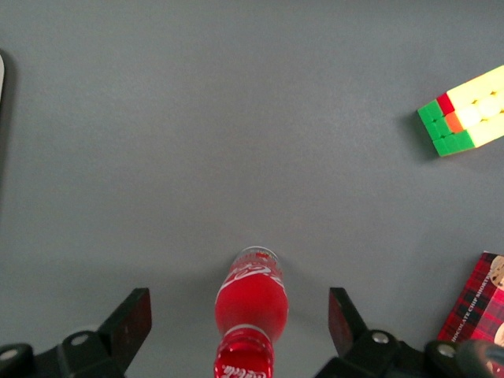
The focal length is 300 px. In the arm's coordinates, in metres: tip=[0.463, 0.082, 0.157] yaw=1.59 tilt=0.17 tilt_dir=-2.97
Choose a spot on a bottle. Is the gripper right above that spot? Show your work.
Bottle: pixel (252, 304)
Where the gripper would land: (247, 258)
Offset right in the image ~ 0.007 m
Offset up in the image ~ -0.017 m
Image right, in the arm's axes = (cos(yaw), sin(yaw)) = (cos(1.59), sin(1.59)) = (-0.019, 1.000)
Image up, in the arm's axes = (-sin(yaw), cos(yaw)) = (-1.000, -0.019)
Move = offset right * image right + offset up * image up = 0.007 * (-0.019, 1.000) + (-0.017) * (-1.000, -0.019) = (0.017, 0.007) m
Target = tip + move = (0.463, 0.082) + (0.017, 0.007) = (0.480, 0.089) m
Distance to move = sqrt(0.017**2 + 0.007**2) = 0.018 m
Lined up (within 0.02 m)? 0.018 < 0.02, so yes
